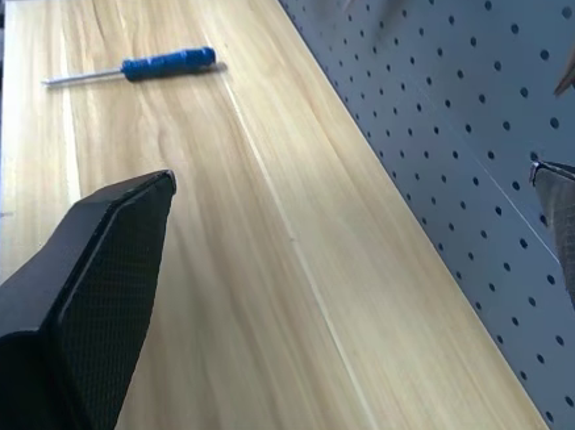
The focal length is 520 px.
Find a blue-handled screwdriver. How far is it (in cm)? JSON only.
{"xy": [190, 61], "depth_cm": 48.7}
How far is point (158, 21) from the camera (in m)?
0.548
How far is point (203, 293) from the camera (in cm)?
32.5
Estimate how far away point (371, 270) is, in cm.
35.1
